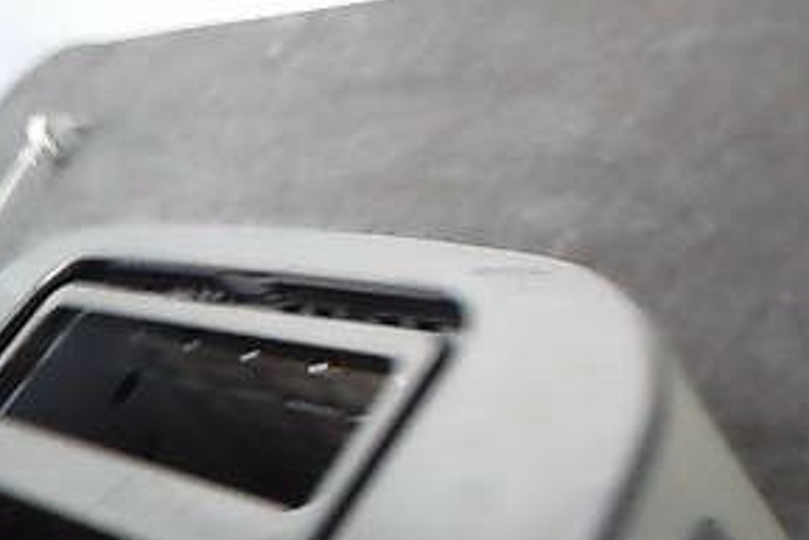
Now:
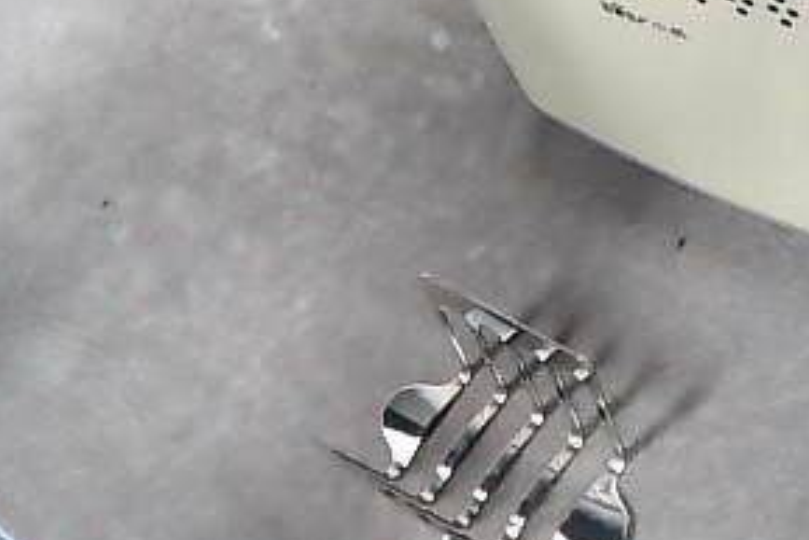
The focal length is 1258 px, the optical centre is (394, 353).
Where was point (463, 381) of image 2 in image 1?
out of view
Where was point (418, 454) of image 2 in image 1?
out of view
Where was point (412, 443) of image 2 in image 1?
out of view
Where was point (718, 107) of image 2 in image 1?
out of view
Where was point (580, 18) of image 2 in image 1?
out of view
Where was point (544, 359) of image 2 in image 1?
out of view
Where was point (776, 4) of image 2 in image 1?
out of view
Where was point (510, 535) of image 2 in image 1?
out of view
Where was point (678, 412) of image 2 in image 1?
out of view
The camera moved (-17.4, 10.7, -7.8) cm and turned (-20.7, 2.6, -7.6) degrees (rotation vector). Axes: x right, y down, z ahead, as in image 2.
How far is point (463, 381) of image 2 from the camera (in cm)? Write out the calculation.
Same point in image 1: out of view, so can't triangulate
Depth ~ 50.1 cm
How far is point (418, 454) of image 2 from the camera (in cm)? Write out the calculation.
Same point in image 1: out of view, so can't triangulate
Depth ~ 49.5 cm
